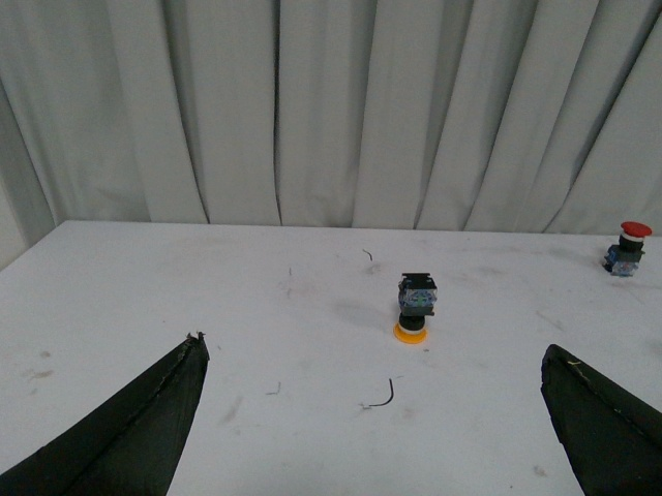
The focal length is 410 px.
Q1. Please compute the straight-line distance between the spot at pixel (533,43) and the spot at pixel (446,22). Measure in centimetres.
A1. 11.2cm

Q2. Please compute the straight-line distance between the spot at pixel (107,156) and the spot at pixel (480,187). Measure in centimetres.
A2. 58.3cm

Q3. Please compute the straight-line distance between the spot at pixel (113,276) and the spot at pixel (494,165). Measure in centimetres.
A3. 57.2cm

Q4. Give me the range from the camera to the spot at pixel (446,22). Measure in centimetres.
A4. 51.7cm

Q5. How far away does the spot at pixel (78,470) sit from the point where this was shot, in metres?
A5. 0.060m

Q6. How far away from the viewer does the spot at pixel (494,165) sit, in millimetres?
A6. 619mm

